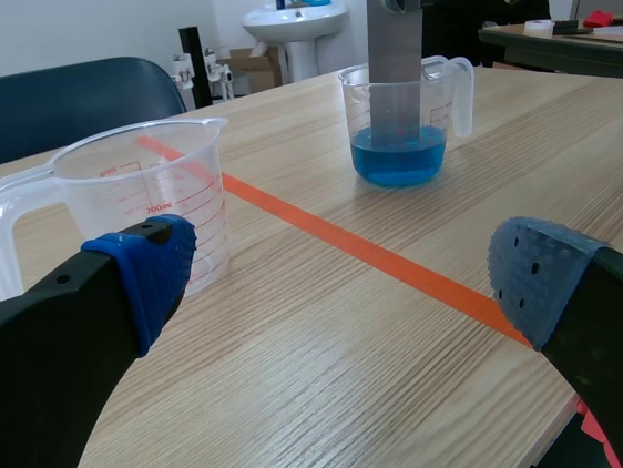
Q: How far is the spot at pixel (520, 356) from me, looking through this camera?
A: It's roughly 0.195 metres from the lens.
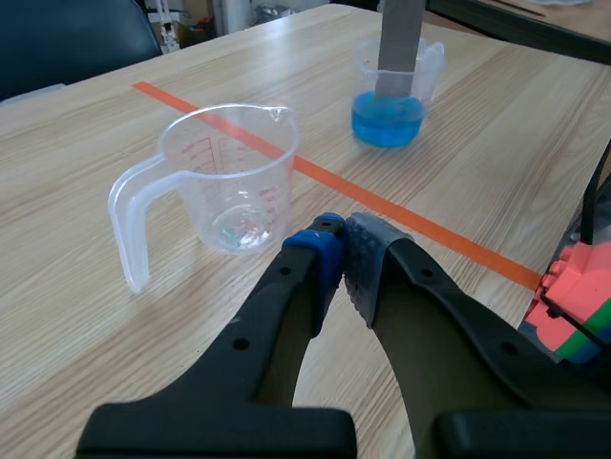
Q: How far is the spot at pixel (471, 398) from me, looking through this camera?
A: It's roughly 0.066 metres from the lens.
